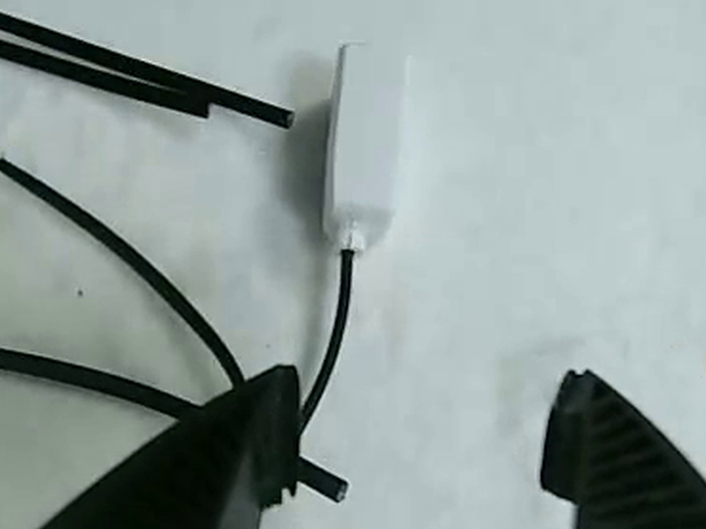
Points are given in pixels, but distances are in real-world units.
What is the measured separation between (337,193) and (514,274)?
2.40 inches

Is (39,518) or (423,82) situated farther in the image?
(423,82)

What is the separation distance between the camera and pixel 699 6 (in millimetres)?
282

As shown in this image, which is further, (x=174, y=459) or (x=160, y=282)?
(x=160, y=282)

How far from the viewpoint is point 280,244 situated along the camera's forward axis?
0.24 m

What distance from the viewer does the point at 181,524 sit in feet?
0.32

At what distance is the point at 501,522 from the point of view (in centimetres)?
22.3

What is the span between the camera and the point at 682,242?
0.25 m

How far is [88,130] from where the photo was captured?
250 millimetres

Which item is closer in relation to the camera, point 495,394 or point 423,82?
point 495,394

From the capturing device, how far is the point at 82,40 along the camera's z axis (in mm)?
258

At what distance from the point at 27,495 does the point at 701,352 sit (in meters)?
0.18

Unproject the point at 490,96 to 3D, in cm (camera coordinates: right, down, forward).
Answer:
(4.2, -5.2, 26.5)

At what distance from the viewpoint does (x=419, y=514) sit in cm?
22.1

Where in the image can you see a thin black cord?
[339, 326]

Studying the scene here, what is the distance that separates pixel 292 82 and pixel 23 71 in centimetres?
7.9

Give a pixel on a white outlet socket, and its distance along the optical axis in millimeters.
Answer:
(366, 145), 224 millimeters

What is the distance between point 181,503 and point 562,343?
16.0cm

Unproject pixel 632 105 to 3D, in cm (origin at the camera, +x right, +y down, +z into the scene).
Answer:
(8.7, -5.0, 26.8)
